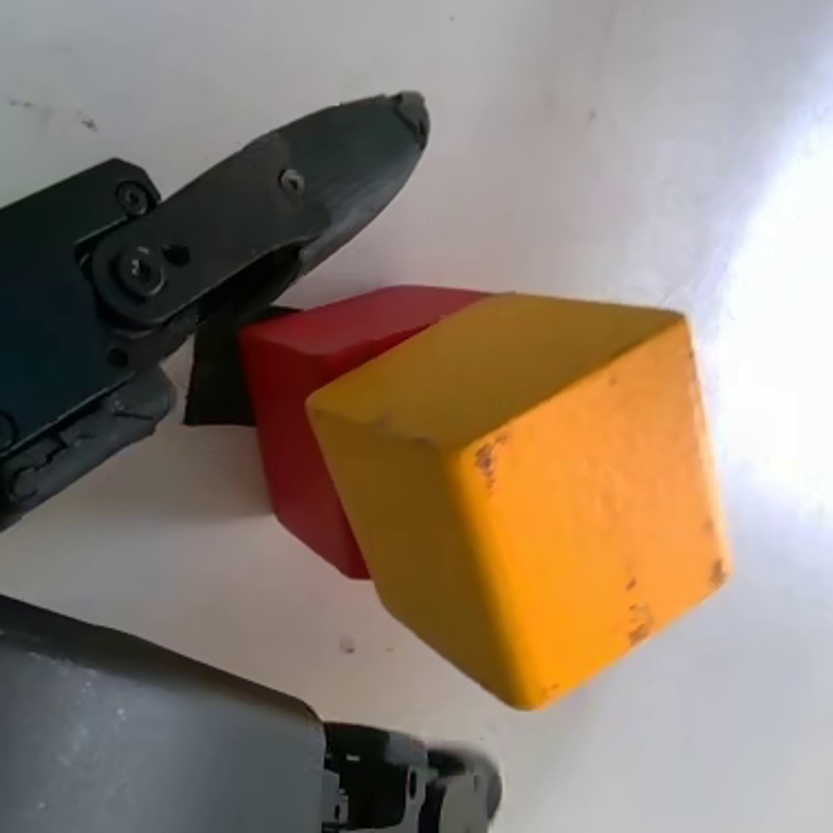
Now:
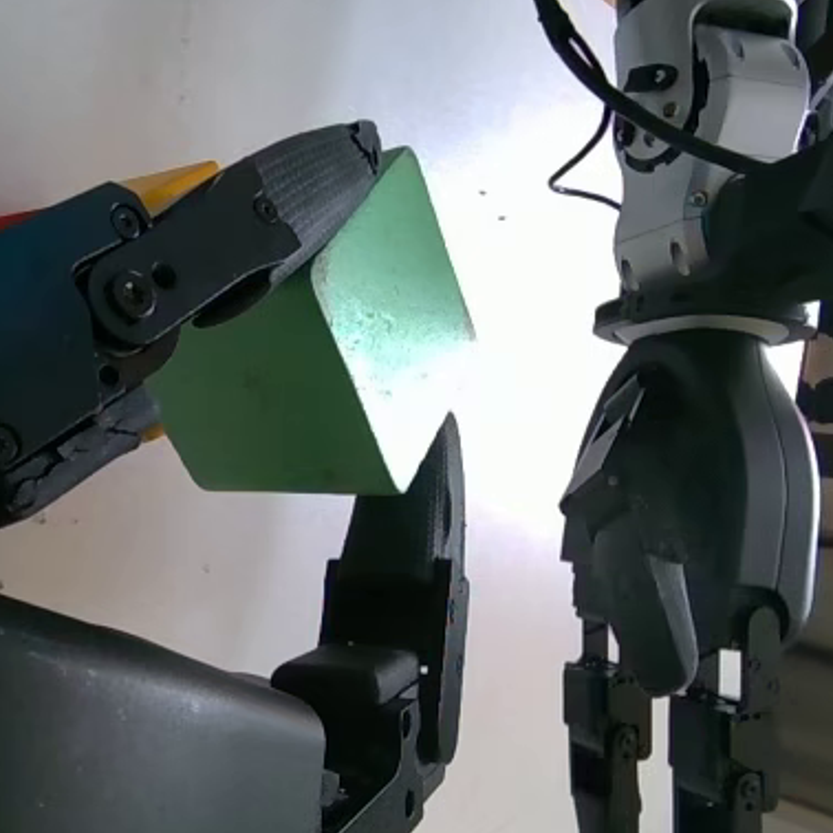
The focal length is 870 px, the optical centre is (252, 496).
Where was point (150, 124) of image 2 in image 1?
[540, 167]
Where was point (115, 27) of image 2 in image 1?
[510, 41]
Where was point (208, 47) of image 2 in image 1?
[630, 54]
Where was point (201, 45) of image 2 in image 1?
[622, 52]
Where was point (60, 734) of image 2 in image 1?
on the gripper
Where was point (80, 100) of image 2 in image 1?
[454, 143]
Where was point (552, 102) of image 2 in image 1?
out of view
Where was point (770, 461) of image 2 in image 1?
out of view
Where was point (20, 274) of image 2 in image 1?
on the gripper
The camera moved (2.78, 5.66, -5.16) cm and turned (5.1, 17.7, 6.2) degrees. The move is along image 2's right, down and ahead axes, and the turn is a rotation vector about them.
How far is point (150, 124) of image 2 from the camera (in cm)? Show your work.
In image 1: (540, 167)
Lens distortion: small
With the camera's turn undone = (540, 167) rotated by (-5.1, -17.7, -6.2) degrees = (228, 253)
Parallax in y = 253 - 124 = 129 px
Pixels from centre = 253 - 496 = -243 px
Depth = (focal length * move down - pixels from centre * move ahead) / parallax = (870 * 5.66 - (-243) * (-5.16)) / 129 = (4924.2 - 1253.88) / 129 = 3670.32 / 129 = 28.5 cm
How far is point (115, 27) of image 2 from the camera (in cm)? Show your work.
In image 1: (510, 41)
Lens distortion: small
With the camera's turn undone = (510, 41) rotated by (-5.1, -17.7, -6.2) degrees = (187, 139)
Parallax in y = 139 - 27 = 112 px
Pixels from centre = 139 - 496 = -357 px
Depth = (focal length * move down - pixels from centre * move ahead) / parallax = (870 * 5.66 - (-357) * (-5.16)) / 112 = (4924.2 - 1842.12) / 112 = 3082.08 / 112 = 27.5 cm
